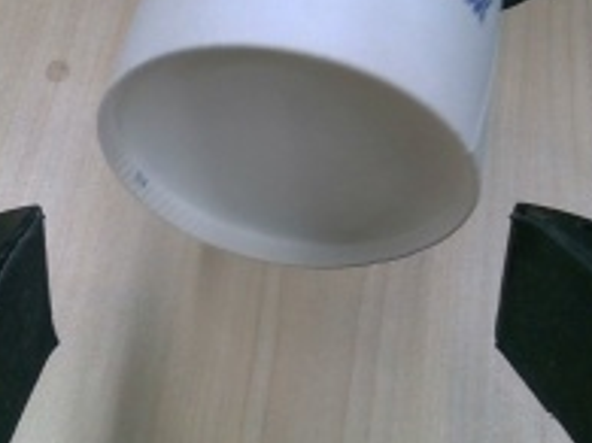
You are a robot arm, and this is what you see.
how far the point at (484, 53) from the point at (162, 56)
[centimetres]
4.1
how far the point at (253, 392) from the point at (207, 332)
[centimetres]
1.8
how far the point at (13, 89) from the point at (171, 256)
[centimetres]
6.1
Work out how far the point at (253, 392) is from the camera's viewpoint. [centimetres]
15.7
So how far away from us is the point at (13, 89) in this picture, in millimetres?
164
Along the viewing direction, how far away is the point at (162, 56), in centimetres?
7.7
